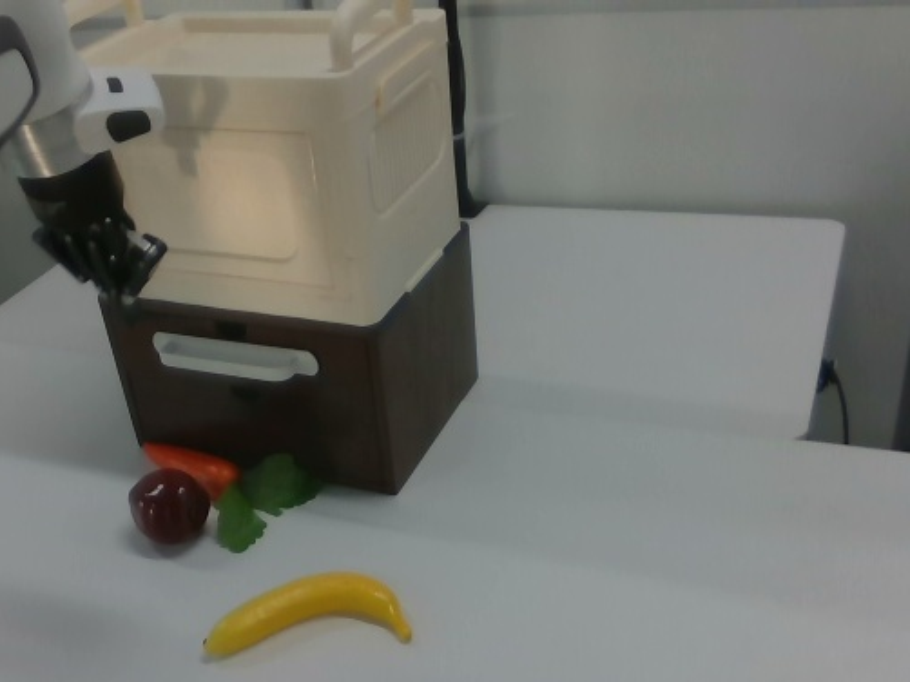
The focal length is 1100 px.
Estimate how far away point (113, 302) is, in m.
0.966
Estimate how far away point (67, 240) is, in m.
0.910
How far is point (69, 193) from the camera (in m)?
0.844
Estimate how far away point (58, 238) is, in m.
0.940
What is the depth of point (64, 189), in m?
0.840
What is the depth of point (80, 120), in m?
0.803
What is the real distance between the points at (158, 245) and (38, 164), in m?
0.122
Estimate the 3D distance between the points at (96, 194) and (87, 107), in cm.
7.3
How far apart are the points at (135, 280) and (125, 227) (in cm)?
4.8
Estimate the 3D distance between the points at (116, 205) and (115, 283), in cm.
8.4
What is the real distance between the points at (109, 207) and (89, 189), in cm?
2.6
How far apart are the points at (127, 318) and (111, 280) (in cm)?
4.7
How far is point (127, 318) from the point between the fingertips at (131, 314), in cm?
1.5
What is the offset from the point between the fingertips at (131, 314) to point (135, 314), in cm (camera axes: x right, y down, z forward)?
0.6, 0.2, -1.7
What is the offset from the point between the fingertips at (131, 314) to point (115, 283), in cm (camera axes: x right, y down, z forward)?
-0.5, -2.1, -5.0
